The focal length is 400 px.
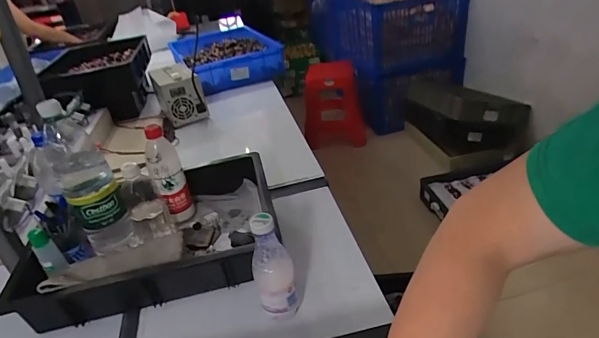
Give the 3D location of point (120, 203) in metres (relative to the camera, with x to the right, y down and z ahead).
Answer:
(-0.332, 0.064, 0.738)

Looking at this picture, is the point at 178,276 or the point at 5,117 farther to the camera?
the point at 5,117

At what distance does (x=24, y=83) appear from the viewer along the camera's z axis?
2.825 feet

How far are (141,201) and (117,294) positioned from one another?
0.21m

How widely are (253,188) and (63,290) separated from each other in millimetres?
411

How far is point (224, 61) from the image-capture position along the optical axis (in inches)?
71.89

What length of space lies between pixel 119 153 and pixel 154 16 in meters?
1.72

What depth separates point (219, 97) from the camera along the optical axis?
176.6 centimetres

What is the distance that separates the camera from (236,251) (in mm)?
641

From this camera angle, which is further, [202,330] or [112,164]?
[112,164]

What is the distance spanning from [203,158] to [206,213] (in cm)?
57.7

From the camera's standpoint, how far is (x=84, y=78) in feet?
4.63

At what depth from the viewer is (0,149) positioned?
1.15 metres

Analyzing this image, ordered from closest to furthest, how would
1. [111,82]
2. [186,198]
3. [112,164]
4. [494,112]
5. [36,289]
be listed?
[36,289] < [186,198] < [112,164] < [111,82] < [494,112]

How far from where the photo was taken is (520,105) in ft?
7.78

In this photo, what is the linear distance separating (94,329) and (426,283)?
573 millimetres

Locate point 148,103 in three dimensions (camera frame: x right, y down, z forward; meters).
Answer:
(-0.625, -0.273, 1.649)

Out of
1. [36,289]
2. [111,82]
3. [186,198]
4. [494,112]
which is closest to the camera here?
[36,289]

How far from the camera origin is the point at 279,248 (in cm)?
58.3

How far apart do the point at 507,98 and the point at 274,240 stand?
216.8 cm

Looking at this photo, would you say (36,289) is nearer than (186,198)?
Yes

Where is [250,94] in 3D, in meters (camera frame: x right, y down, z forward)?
(-0.231, -0.352, 1.885)

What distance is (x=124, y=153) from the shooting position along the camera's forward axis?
1.21m
